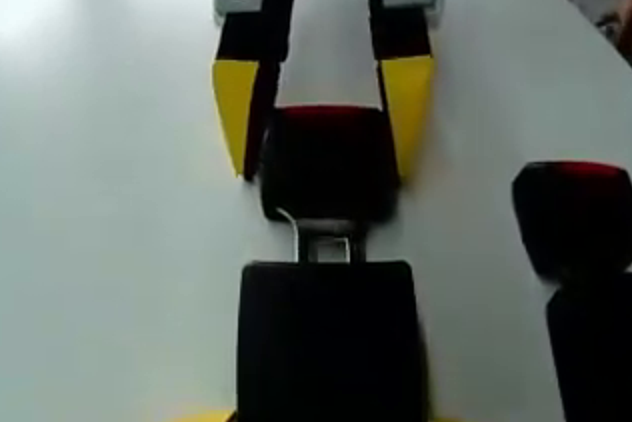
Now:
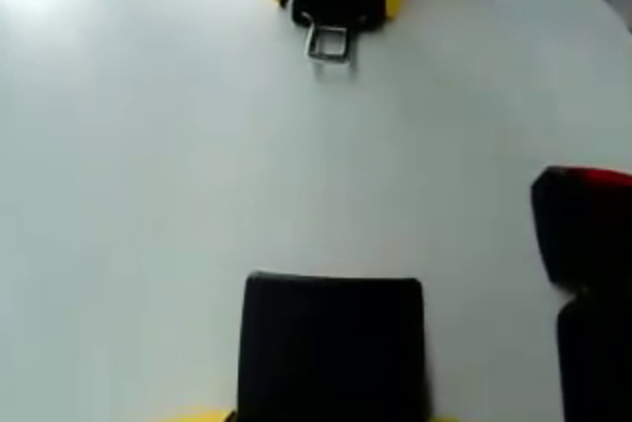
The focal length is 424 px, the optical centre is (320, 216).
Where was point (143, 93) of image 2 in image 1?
[128, 117]
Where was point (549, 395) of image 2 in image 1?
[545, 383]
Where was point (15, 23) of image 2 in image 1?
out of view
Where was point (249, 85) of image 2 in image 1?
hidden
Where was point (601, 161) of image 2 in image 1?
[578, 156]
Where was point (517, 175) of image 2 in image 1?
[496, 175]
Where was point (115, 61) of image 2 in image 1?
[99, 87]
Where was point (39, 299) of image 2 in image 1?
[33, 319]
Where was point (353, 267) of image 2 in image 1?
hidden
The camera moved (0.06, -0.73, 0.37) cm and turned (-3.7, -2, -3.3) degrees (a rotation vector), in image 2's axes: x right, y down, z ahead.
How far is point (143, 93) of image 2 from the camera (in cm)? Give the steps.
Match in image 1: (128, 117)
Lens distortion: too large to triangulate
Estimated depth ~ 20.0 cm
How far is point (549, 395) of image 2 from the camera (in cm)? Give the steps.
Match in image 1: (545, 383)
Lens distortion: too large to triangulate
Estimated depth ~ 12.7 cm
